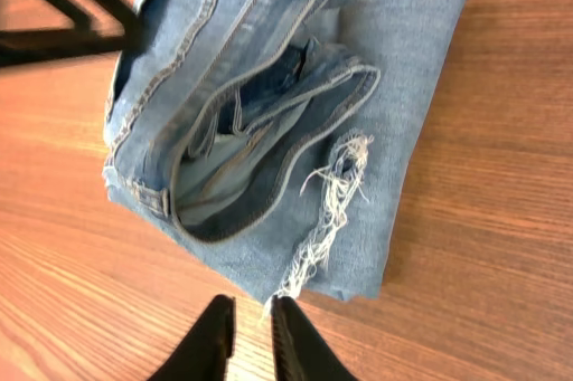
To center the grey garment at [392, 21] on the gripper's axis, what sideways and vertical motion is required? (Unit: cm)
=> 8.6 to the right, 6.7 up
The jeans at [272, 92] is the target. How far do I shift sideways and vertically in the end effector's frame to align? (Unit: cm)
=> 1.2 to the right, 2.5 up
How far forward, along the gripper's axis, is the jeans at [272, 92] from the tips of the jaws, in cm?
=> 16.5
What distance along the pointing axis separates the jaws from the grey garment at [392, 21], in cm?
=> 17.6
